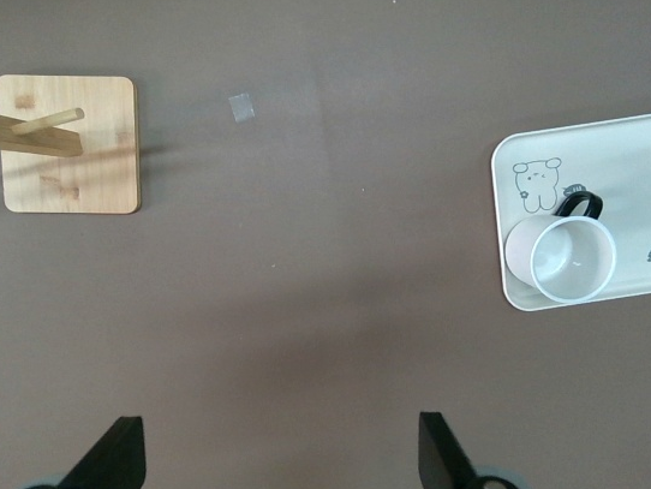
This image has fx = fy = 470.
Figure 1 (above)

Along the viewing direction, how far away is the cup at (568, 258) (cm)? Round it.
59cm
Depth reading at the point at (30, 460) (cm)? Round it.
59cm
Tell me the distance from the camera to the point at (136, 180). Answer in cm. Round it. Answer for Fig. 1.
55cm
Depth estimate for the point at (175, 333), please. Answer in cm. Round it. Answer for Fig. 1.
58cm
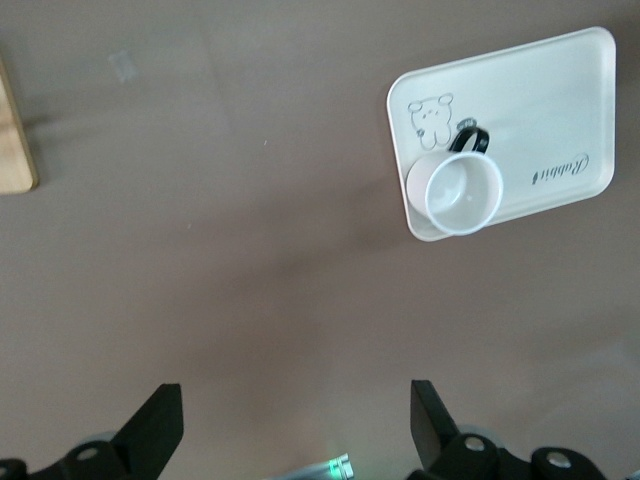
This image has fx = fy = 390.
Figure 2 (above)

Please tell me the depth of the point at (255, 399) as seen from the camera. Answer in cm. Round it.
58cm
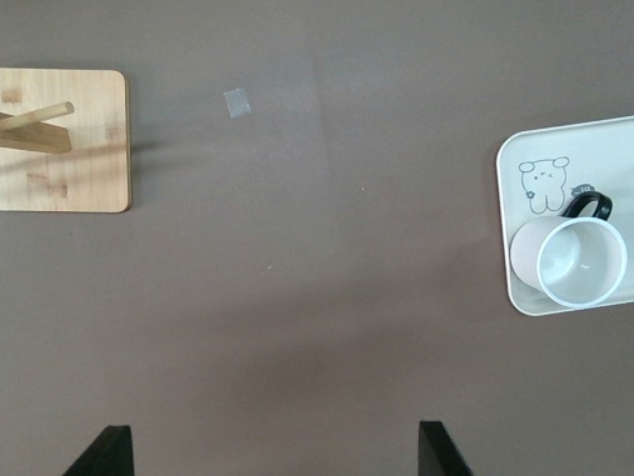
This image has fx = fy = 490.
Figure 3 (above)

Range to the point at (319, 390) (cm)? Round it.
59cm
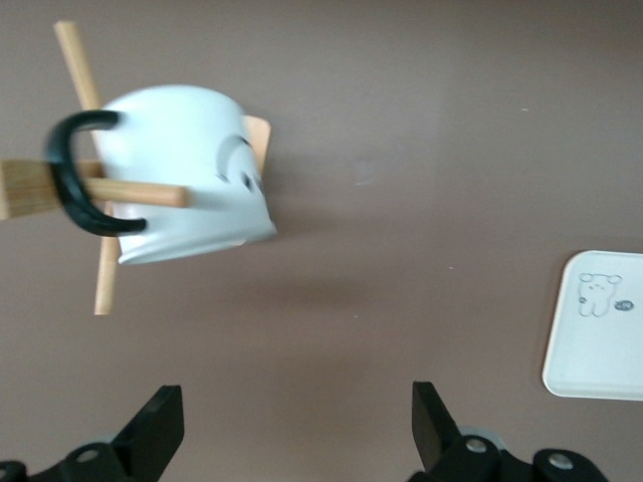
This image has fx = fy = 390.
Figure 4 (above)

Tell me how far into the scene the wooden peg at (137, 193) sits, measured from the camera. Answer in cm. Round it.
17cm
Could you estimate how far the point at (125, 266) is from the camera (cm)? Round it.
50cm
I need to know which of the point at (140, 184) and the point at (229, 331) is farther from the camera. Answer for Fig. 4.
the point at (229, 331)
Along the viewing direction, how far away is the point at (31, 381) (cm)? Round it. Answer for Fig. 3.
58cm
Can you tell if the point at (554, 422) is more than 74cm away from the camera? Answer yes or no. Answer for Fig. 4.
no
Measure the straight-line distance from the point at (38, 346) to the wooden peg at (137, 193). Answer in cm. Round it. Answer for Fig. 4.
49cm
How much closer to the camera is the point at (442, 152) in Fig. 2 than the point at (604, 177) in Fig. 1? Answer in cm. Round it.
8cm
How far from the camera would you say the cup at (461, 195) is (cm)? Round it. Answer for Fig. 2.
53cm
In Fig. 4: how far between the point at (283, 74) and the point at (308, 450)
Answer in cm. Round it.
52cm
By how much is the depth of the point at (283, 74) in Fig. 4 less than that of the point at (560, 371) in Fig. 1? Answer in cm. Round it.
14cm
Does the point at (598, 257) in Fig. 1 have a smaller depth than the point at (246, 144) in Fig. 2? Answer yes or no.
no
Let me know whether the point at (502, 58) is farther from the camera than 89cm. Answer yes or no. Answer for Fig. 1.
no
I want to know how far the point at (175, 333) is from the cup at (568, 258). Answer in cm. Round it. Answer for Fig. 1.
50cm
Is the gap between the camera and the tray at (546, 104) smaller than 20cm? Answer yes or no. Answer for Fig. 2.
no
